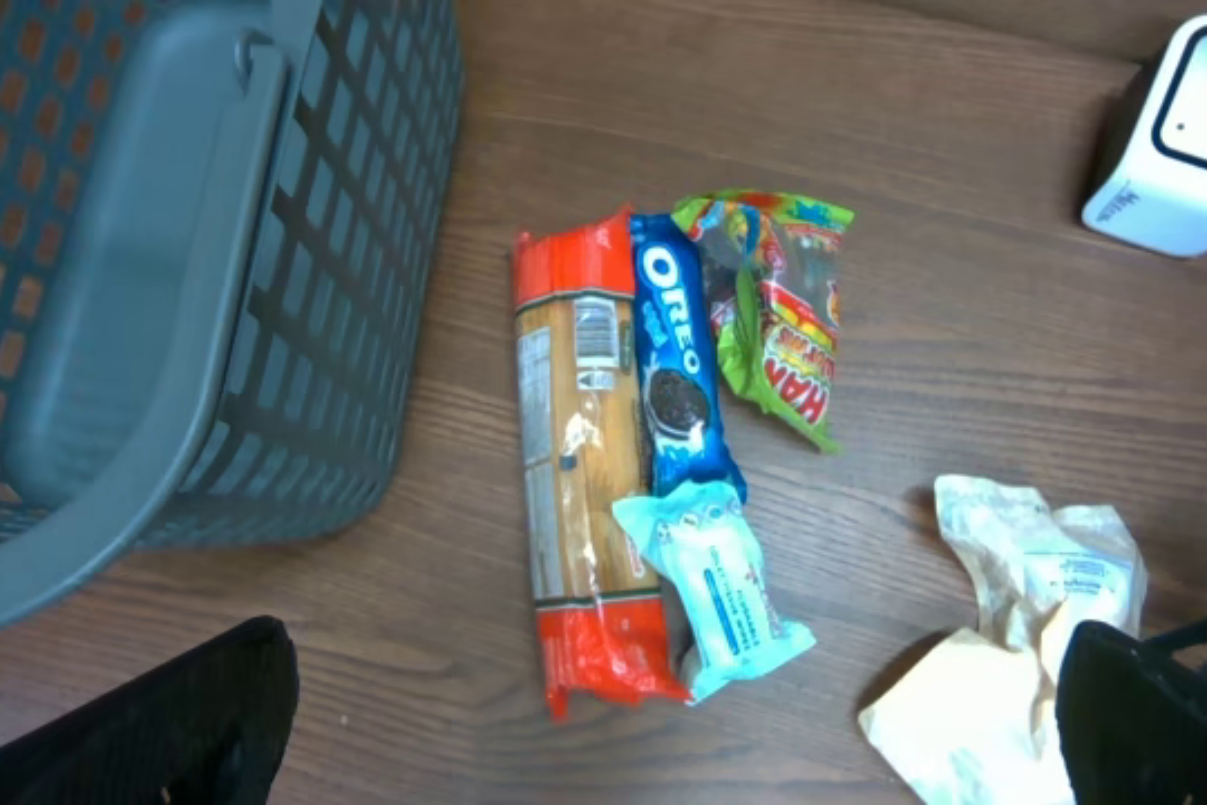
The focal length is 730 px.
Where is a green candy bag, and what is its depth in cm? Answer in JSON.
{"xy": [767, 235], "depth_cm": 43.3}
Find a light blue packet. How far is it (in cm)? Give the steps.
Location: (689, 528)
Endpoints: (678, 488), (755, 677)
Size in the image = √((755 − 678)² + (677 − 488)²) = 204 px
True size ≈ 11.3 cm
Distance = focal length × true size ÷ size in the image = 730 × 11.3 ÷ 204 = 40.4 cm
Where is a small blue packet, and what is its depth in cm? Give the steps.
Location: (673, 345)
Endpoints: (664, 216), (698, 482)
Size in the image = √((698 − 664)² + (482 − 216)²) = 268 px
True size ≈ 17.3 cm
Distance = focal length × true size ÷ size in the image = 730 × 17.3 ÷ 268 = 47.1 cm
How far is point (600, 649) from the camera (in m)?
0.39
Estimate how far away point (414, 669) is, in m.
0.43
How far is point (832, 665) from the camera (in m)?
0.44
